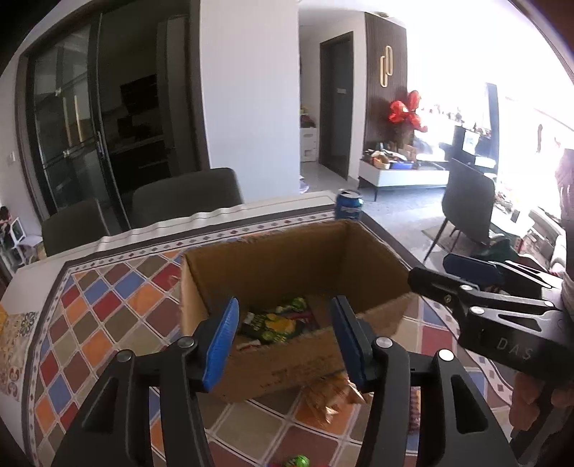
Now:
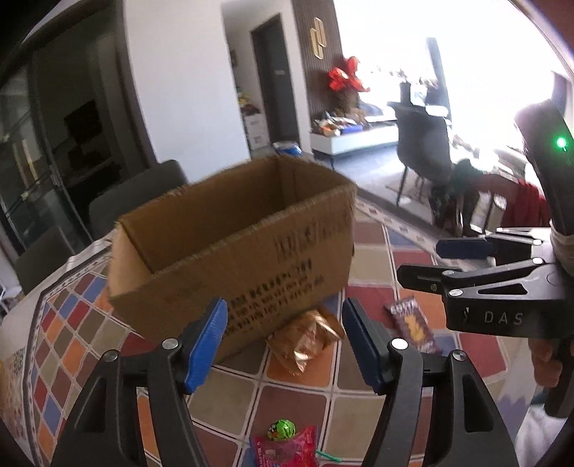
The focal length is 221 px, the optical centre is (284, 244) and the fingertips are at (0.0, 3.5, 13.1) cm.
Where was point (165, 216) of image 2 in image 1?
[233, 258]
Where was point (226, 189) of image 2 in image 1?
[297, 245]
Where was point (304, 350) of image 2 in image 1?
[334, 407]
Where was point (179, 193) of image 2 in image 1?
[251, 241]
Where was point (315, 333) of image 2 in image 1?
[346, 395]
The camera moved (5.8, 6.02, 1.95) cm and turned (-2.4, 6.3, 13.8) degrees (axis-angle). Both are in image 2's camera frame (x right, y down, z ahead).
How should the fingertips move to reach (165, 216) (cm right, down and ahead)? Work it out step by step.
In image 1: (233, 258)
Lens distortion: too large to triangulate
Depth ≈ 24.3 cm
Right of the camera ≈ -14.7 cm
Down from the camera ≈ -3.5 cm
Offset = (right, down, depth) - fingertips = (-14.7, -3.5, 24.3) - (0.0, 3.5, 13.1) = (-14.7, -7.0, 11.2) cm
Between the fingers? no
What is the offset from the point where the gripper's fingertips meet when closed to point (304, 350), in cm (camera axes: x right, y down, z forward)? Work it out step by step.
In image 1: (334, 407)
Lens distortion: too large to triangulate
Depth ≈ 19.5 cm
Right of the camera ≈ 1.9 cm
Down from the camera ≈ 10.2 cm
Offset = (right, down, depth) - fingertips = (1.9, 10.2, 19.5) - (0.0, 3.5, 13.1) = (1.9, 6.7, 6.4) cm
Between the fingers? no
